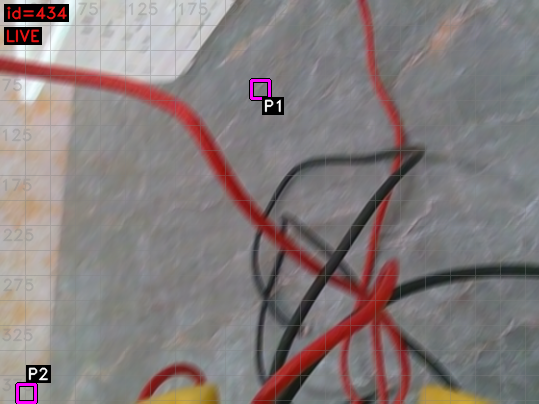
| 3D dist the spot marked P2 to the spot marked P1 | 23 inches. |
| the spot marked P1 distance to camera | 12 inches. |
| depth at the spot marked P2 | 26 inches. |
